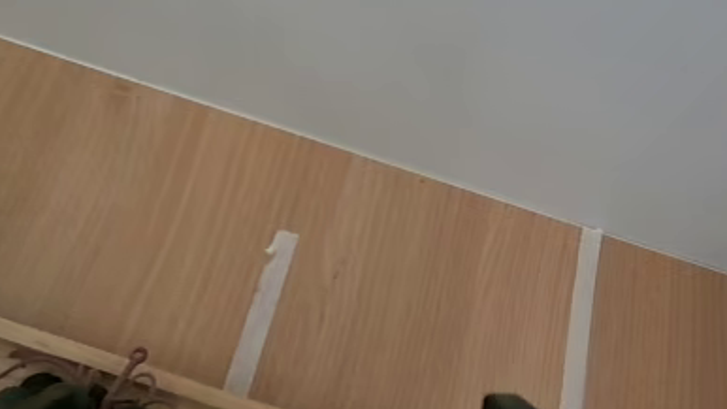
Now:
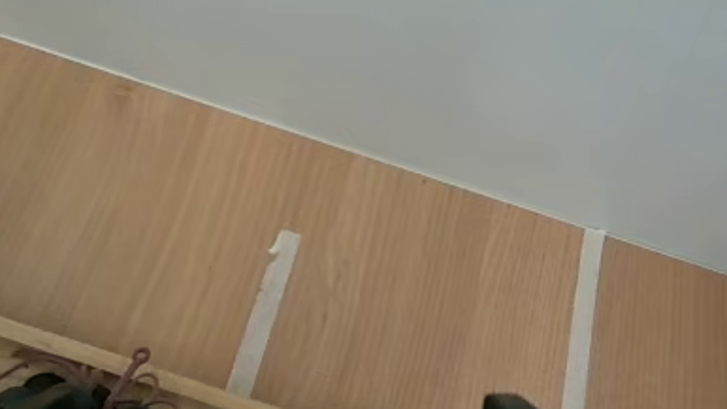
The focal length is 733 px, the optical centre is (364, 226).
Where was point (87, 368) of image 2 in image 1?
[84, 368]
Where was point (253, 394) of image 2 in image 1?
[250, 394]
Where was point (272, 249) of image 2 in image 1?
[269, 249]
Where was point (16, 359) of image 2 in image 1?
[13, 359]
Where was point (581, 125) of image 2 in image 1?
[578, 124]
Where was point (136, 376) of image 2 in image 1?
[133, 375]
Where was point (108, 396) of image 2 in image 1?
[105, 396]
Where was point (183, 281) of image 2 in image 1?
[181, 281]
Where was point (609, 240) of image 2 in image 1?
[606, 239]
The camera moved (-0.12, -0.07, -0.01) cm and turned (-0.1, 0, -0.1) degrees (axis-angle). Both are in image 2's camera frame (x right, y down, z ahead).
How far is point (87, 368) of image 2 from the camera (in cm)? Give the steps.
Same point in image 1: (84, 368)
Lens distortion: small
Without the rotation = (84, 368) rotated by (0.1, 0, 0.1) degrees = (84, 366)
Shift in x = 84 - 87 = -3 px, too small to triangulate
Depth by eye ≈ 31.5 cm
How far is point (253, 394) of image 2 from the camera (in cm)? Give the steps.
Same point in image 1: (250, 394)
Lens distortion: small
Without the rotation = (250, 394) rotated by (0.1, 0, 0.1) degrees = (250, 392)
Shift in x = 250 - 253 = -3 px, too small to triangulate
Depth by eye ≈ 34.5 cm
